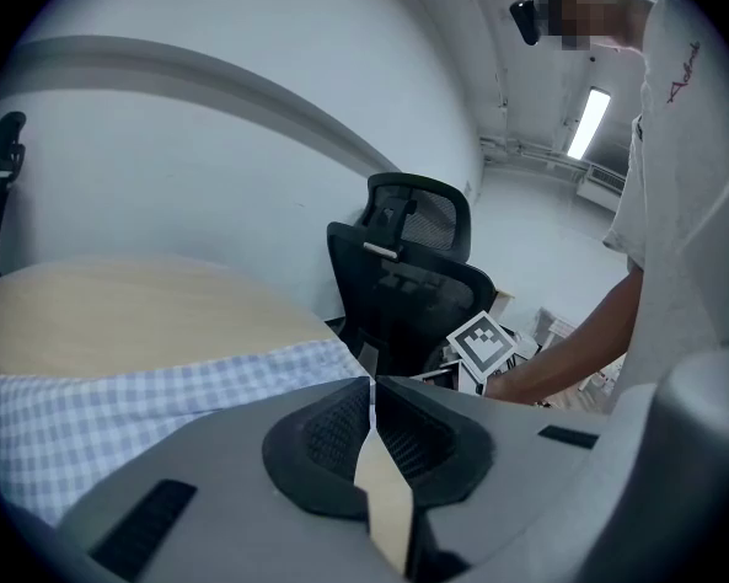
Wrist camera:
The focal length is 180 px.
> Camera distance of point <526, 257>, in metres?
2.604m
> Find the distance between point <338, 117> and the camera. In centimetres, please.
76.8cm
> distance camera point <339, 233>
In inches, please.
20.9in
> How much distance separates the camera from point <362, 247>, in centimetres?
47.0cm
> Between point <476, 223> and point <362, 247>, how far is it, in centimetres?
364.8cm
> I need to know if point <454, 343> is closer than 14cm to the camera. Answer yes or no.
No
